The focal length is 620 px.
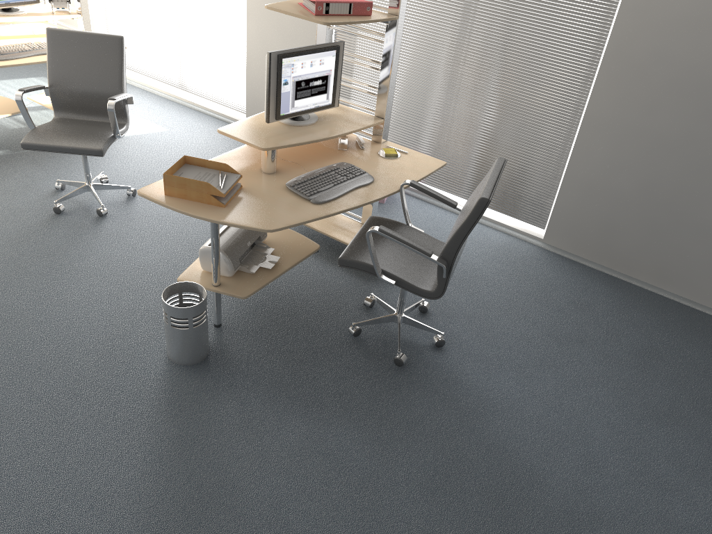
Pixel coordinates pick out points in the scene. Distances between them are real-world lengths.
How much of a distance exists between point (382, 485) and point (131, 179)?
10.1 feet

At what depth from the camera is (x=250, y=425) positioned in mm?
2809

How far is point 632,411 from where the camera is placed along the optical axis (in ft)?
10.3

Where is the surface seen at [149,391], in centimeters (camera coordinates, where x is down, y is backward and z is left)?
(59, -291, 98)

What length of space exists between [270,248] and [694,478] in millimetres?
2386

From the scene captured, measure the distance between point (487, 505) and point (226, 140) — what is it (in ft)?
12.4

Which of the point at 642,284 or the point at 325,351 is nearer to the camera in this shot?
the point at 325,351

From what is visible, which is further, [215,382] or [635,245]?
[635,245]

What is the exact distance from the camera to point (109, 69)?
3987 millimetres

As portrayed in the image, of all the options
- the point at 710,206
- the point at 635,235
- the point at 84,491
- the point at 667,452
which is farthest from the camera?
the point at 635,235

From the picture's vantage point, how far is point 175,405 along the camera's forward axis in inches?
112

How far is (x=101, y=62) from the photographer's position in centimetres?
398

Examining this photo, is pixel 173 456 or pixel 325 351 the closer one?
pixel 173 456

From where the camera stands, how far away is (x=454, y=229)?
283 cm

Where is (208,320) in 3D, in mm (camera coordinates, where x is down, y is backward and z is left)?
(294, -3364, 802)

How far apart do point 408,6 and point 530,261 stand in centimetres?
195

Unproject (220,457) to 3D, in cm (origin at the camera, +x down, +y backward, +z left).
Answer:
(82, -265, 58)

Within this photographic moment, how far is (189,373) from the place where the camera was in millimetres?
3030

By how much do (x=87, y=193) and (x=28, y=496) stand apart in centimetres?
246

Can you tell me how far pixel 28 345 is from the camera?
307 centimetres

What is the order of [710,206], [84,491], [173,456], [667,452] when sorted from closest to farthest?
[84,491] < [173,456] < [667,452] < [710,206]

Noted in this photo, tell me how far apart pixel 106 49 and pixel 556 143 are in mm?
2992

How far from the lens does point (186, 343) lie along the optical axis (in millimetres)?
2994
